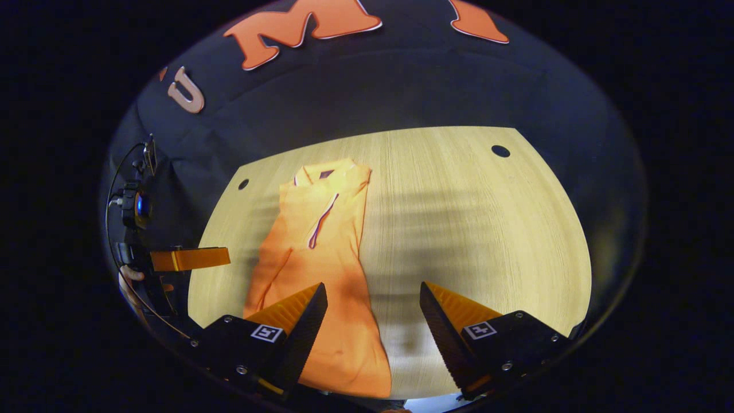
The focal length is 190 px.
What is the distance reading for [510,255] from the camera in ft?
0.738

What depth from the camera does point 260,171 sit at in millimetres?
579

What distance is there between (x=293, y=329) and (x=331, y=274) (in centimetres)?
20.6

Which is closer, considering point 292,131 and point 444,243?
point 444,243

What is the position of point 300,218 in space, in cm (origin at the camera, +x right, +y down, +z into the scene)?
(-14.1, 1.8, 36.3)

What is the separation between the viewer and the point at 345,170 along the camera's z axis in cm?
43.4

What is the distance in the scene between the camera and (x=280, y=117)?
1.466 feet

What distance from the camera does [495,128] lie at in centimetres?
43.1

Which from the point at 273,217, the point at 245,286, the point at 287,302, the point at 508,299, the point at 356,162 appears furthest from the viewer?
the point at 356,162

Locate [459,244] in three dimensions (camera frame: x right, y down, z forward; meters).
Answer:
(0.146, 0.060, 0.264)

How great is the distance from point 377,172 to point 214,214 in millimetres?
591

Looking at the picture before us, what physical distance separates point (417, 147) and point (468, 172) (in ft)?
0.530

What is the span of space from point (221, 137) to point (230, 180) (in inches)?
10.88

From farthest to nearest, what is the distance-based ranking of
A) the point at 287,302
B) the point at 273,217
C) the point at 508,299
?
the point at 273,217, the point at 508,299, the point at 287,302

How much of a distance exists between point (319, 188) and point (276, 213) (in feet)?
0.430

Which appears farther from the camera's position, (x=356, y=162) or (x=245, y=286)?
(x=356, y=162)

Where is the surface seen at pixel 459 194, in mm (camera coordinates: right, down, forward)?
(175, -36, 324)

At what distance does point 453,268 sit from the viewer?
243mm

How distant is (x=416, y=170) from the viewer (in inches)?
15.43

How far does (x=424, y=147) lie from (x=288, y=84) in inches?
16.37

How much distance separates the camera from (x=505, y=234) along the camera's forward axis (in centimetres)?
24.8

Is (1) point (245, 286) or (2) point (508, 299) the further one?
(1) point (245, 286)

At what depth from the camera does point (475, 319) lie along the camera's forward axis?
2.99 inches
